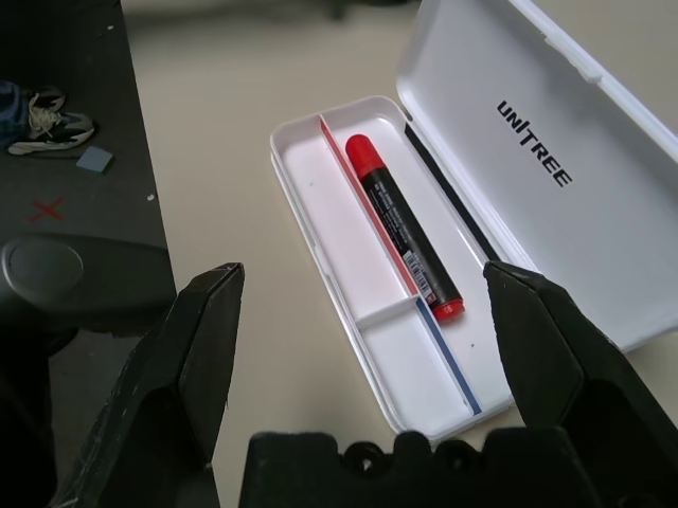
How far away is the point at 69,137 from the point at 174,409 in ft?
4.847

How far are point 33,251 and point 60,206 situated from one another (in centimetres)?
96.7

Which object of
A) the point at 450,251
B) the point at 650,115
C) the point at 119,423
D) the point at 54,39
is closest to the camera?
the point at 119,423

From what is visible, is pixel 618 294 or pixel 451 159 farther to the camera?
pixel 451 159

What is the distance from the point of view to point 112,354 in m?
0.920

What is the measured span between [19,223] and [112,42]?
0.786 meters

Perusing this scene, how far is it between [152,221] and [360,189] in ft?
3.363

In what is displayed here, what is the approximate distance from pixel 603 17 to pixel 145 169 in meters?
1.170

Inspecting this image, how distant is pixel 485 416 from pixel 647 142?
0.125 meters

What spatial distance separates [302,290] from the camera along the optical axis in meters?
0.221

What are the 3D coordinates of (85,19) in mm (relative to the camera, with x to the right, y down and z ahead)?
(-942, -904, 1586)

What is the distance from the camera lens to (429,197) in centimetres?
24.2

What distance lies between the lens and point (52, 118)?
125.8cm

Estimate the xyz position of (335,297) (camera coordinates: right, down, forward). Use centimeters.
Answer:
(0.2, 2.2, 21.6)

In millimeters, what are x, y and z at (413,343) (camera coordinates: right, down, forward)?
(40, 43, 204)

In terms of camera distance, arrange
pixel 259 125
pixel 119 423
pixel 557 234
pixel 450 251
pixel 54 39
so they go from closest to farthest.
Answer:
pixel 119 423 → pixel 557 234 → pixel 450 251 → pixel 259 125 → pixel 54 39

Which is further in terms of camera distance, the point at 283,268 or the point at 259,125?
the point at 259,125

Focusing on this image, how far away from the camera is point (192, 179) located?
25.7cm

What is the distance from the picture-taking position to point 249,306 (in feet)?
0.715

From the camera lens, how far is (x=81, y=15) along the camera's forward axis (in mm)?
1598

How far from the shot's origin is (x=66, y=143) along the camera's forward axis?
1260 millimetres

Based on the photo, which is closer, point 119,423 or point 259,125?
point 119,423

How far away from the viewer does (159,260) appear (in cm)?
44.6
